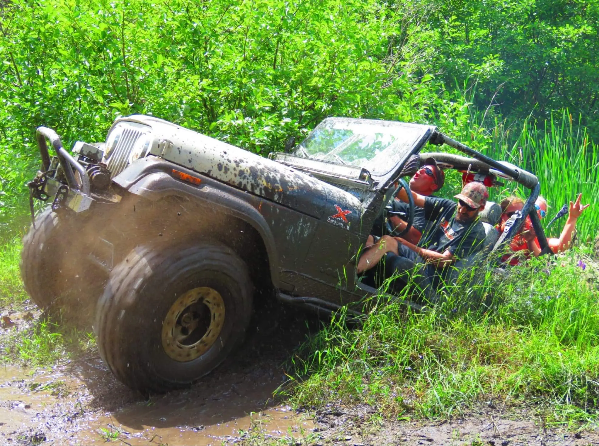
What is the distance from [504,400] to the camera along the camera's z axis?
3.50 metres

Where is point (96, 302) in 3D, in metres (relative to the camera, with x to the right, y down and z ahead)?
(-1.54, 0.60, 4.43)

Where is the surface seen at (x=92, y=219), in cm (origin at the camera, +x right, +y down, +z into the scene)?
(-138, -3, 388)

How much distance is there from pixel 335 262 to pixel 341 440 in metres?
1.25

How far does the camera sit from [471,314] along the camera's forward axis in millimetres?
4301

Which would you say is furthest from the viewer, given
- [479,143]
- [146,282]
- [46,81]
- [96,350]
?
[479,143]

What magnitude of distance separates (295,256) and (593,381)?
199cm

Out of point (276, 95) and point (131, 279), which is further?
point (276, 95)

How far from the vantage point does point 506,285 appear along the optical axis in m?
4.57

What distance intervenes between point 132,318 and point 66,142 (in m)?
3.40

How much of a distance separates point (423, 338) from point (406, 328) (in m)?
0.14

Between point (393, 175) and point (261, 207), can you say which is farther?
point (393, 175)

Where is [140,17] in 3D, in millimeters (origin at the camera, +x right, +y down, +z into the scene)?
(-1507, -1956, 5559)

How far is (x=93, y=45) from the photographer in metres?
5.57

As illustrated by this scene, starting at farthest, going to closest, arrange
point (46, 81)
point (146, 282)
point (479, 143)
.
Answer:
point (479, 143) → point (46, 81) → point (146, 282)

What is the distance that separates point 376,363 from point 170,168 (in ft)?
6.05

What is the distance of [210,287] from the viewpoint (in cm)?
347

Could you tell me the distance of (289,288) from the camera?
380cm

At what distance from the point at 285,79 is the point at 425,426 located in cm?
437

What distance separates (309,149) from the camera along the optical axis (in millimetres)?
5000

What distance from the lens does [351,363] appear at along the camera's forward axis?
3.79 metres

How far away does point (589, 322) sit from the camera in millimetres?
4309

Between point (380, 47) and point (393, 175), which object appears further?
point (380, 47)
